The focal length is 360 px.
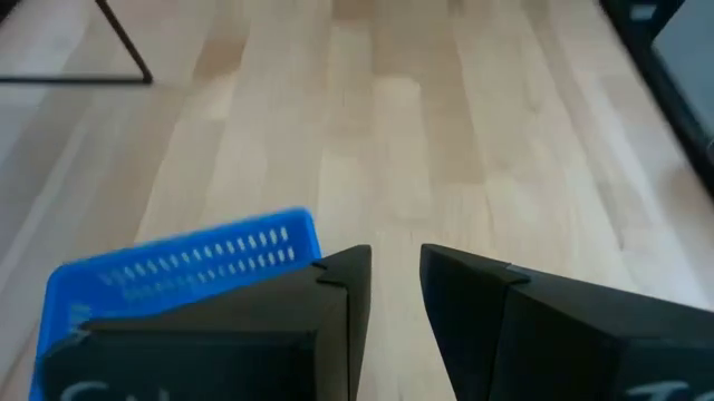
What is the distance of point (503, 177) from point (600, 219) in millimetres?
80

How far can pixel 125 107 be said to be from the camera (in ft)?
1.120

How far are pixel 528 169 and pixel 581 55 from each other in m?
0.176

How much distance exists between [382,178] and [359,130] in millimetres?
55

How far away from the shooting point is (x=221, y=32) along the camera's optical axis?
39.8cm

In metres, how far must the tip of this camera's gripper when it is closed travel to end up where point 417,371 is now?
0.150

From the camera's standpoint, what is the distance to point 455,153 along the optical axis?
31.5 cm

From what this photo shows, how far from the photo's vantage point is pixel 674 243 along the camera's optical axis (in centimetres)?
27.3

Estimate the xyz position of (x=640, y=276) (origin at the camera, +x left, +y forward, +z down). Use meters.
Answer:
(-0.204, 0.259, 0.053)

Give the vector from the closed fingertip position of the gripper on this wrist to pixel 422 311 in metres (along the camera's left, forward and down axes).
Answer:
(-0.032, 0.137, 0.054)

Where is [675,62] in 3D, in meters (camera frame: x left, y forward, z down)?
(-0.339, 0.385, -0.153)

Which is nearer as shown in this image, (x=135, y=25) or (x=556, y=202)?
(x=556, y=202)

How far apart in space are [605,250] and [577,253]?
0.022 metres

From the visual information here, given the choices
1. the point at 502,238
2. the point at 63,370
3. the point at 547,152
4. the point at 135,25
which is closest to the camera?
the point at 63,370

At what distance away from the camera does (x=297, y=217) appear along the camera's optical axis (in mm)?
225

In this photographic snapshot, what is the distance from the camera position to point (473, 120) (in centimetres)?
33.3

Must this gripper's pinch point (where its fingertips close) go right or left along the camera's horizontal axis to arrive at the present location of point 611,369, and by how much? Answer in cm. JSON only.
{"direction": "right", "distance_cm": 1.9}

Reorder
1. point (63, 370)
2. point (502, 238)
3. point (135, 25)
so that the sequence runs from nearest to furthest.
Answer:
1. point (63, 370)
2. point (502, 238)
3. point (135, 25)

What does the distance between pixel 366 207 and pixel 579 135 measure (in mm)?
209

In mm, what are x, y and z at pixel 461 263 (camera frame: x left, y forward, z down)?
(-23, 81, 13)

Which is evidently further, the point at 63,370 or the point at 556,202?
the point at 556,202

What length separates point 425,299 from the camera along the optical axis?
0.101 metres

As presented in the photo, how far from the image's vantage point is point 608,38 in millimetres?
394

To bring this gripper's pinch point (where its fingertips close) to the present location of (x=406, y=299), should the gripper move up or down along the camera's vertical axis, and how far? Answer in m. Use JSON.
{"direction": "down", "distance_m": 0.047}

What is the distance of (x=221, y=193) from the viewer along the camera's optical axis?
11.57 inches

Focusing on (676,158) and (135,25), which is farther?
(135,25)

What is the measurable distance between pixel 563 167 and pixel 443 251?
26.4cm
